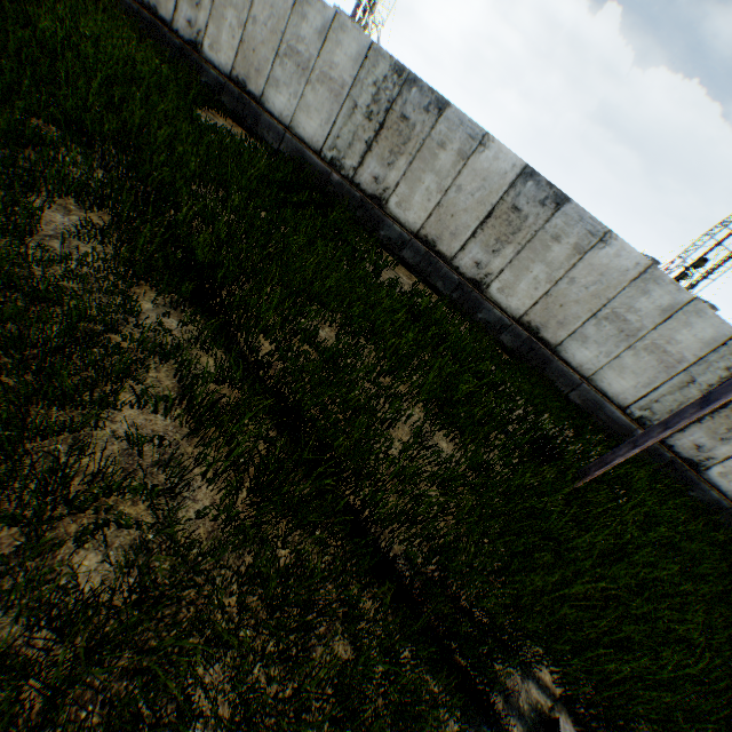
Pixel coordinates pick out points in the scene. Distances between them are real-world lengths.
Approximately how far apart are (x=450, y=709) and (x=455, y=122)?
422 inches

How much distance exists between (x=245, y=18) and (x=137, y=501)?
42.4ft

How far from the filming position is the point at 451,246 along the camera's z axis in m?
10.0

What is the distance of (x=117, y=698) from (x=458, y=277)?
397 inches

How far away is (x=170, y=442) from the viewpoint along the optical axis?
124 inches

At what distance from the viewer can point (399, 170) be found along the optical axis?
9.88 m

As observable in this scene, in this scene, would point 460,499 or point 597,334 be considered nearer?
point 460,499

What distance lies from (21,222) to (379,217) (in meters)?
8.22

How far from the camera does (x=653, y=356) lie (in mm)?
9055

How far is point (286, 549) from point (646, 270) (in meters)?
9.73

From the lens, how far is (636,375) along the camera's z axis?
936 centimetres

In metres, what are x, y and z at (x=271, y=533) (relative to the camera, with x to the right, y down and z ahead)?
(-0.80, 1.42, 3.09)

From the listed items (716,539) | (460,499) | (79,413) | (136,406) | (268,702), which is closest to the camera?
(268,702)

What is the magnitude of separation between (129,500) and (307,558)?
4.89ft

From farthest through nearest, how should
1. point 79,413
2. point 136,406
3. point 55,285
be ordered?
point 55,285
point 136,406
point 79,413

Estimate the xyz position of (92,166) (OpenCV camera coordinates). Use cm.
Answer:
(-401, -292, 536)

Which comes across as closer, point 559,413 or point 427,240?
point 559,413

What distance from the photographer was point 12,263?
3379 millimetres

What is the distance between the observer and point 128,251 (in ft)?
15.4

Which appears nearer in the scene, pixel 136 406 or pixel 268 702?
pixel 268 702

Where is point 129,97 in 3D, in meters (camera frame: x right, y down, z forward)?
(-5.11, -5.81, 7.93)

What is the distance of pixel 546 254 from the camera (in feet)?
30.2

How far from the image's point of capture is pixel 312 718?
232cm
